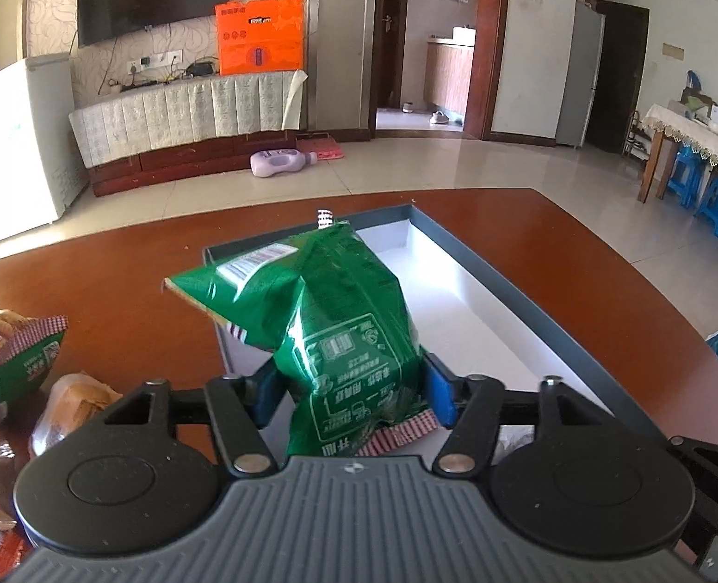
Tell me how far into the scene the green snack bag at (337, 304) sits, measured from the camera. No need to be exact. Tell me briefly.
Somewhere near 5 inches.
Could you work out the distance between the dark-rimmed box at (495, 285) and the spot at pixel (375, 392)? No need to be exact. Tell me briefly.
Close to 5 inches.
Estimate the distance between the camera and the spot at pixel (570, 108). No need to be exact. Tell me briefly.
Depth: 97 inches.
